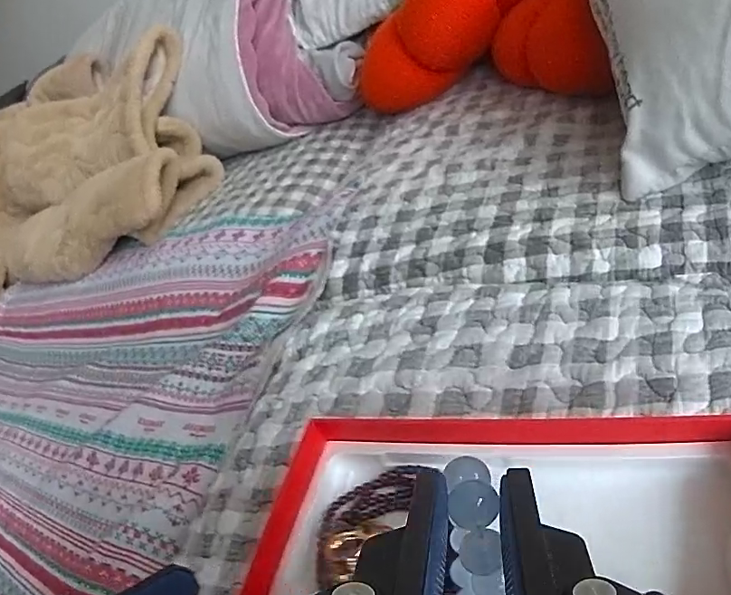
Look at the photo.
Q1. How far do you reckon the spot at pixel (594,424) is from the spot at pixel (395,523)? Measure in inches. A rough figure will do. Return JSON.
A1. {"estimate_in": 3}

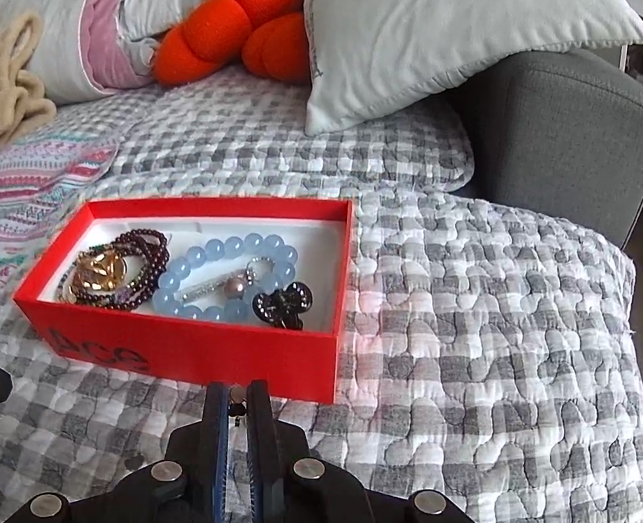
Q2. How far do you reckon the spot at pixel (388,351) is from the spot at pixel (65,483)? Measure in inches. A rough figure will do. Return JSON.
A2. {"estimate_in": 7}

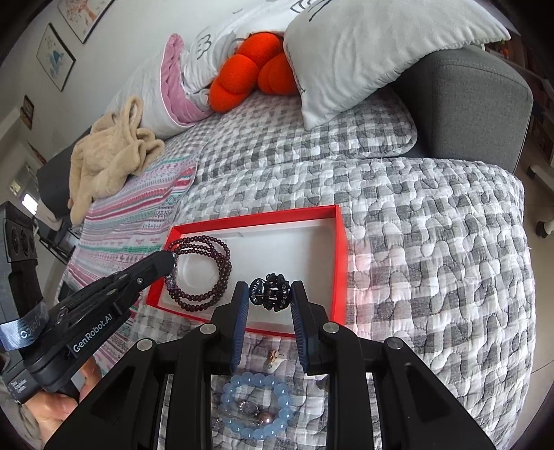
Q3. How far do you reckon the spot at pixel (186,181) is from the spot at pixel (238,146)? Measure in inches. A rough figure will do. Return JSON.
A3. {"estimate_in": 6}

